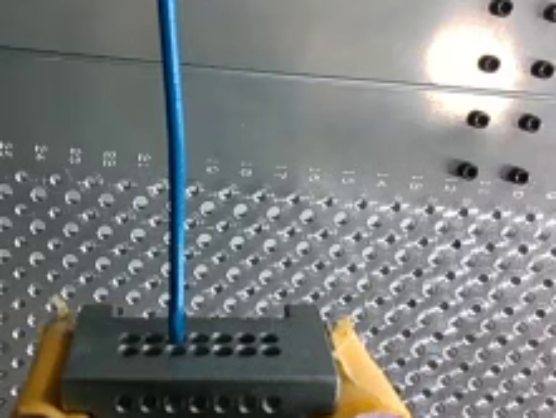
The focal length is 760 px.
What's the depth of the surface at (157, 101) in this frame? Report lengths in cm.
About 42.6 cm

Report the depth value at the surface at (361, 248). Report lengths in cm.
About 46.5 cm

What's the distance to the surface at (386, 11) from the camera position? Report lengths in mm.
About 429 mm

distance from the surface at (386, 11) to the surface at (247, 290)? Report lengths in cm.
About 17.8 cm

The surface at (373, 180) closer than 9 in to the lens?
No

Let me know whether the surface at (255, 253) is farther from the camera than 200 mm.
Yes

